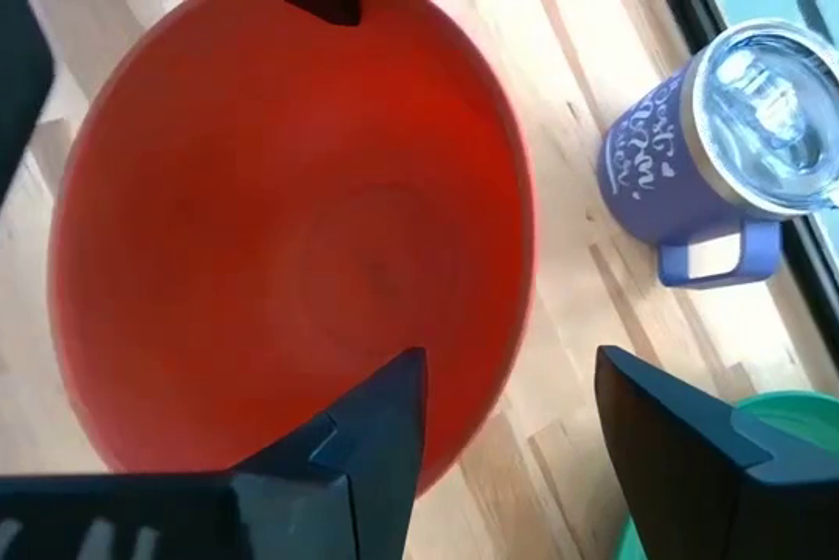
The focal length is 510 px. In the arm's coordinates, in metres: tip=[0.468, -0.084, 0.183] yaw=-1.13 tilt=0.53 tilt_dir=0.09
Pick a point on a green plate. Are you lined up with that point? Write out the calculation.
Green plate: pixel (825, 420)
Where the gripper would land: (488, 365)
Gap right in the image ≈ 0.264 m
Gap up in the image ≈ -0.042 m
Image right, in the arm's axes = (cos(yaw), sin(yaw)) = (cos(-1.13), sin(-1.13)) = (0.427, -0.904)
Image up, in the arm's axes = (-sin(yaw), cos(yaw)) = (0.904, 0.427)
Move = gap right * image right + gap up * image up = 0.264 * (0.427, -0.904) + (-0.042) * (0.904, 0.427) = (0.075, -0.257) m
Target = tip + move = (0.468, -0.084) + (0.075, -0.257) = (0.543, -0.341) m
Distance to move = sqrt(0.075^2 + (-0.257)^2) = 0.268 m
Lined up (within 0.02 m)? 0.268 >= 0.02, so no
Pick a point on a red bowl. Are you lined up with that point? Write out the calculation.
Red bowl: pixel (294, 232)
Where the gripper would land: (488, 365)
Gap right in the image ≈ -0.059 m
Gap up in the image ≈ 0.048 m
Image right, in the arm's axes = (cos(yaw), sin(yaw)) = (cos(-1.13), sin(-1.13)) = (0.427, -0.904)
Image up, in the arm's axes = (-sin(yaw), cos(yaw)) = (0.904, 0.427)
Move = gap right * image right + gap up * image up = -0.059 * (0.427, -0.904) + 0.048 * (0.904, 0.427) = (0.018, 0.074) m
Target = tip + move = (0.468, -0.084) + (0.018, 0.074) = (0.486, -0.010) m
Distance to move = sqrt(0.018^2 + 0.074^2) = 0.076 m
Lined up (within 0.02 m)? 0.076 >= 0.02, so no
